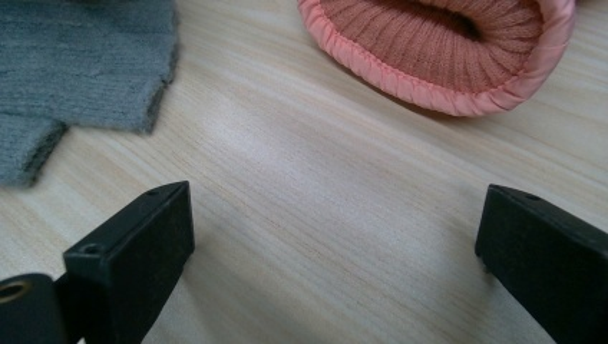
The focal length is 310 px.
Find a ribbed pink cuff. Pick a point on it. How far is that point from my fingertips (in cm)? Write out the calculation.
Where the fingertips would meet: at (327, 195), depth ≈ 11.2 cm
Ribbed pink cuff: at (436, 43), depth ≈ 10.7 cm
Forward = object depth - fingertip depth = 10.7 - 11.2 = -0.5 cm
Right of the fingertips ≈ 3.7 cm
Down from the fingertips ≈ -5.3 cm
Distance = √(forward² + right² + down²) = √((-0.5)² + 3.7² + (-5.3)²) = 6.5 cm
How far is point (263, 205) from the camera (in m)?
0.11
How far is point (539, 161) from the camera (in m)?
0.11
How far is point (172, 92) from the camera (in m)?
0.13
